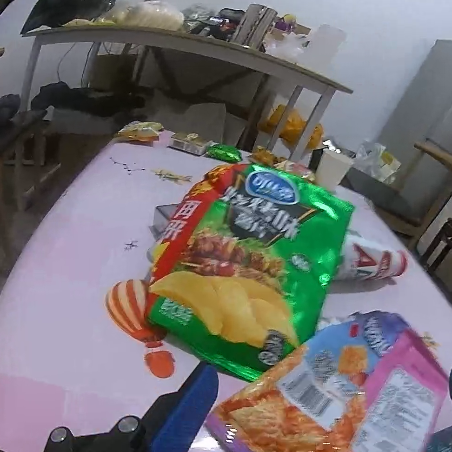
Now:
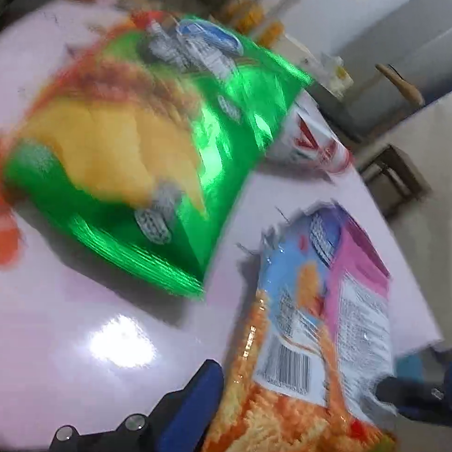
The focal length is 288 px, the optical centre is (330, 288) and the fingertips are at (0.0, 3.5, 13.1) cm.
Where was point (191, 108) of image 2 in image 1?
[277, 274]
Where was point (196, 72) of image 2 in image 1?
[274, 238]
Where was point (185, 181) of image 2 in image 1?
[284, 329]
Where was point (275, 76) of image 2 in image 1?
[328, 217]
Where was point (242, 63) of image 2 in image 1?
[302, 215]
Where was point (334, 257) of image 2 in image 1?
[386, 352]
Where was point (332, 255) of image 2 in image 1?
[386, 350]
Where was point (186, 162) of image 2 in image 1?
[281, 314]
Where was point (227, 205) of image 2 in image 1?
[310, 334]
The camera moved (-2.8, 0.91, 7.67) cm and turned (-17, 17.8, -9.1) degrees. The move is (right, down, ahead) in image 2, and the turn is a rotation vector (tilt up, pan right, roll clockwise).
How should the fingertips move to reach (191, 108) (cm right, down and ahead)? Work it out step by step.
Same point in image 1: (277, 274)
Lens distortion: too large to triangulate
Depth by eye ≈ 12.2 cm
Right of the camera ≈ -7.7 cm
Down from the camera ≈ -10.0 cm
From the fingertips = (right, down, depth) - fingertips = (-7.7, -10.0, 12.2) - (0.0, 3.5, 13.1) = (-7.7, -13.5, -0.9) cm
Is that point where the fingertips would close? no
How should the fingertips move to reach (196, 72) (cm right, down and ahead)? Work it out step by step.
Same point in image 1: (274, 238)
Lens distortion: too large to triangulate
Depth by eye ≈ 11.9 cm
Right of the camera ≈ -7.8 cm
Down from the camera ≈ -12.7 cm
From the fingertips = (right, down, depth) - fingertips = (-7.8, -12.7, 11.9) - (0.0, 3.5, 13.1) = (-7.8, -16.2, -1.2) cm
Is that point where the fingertips would close? no
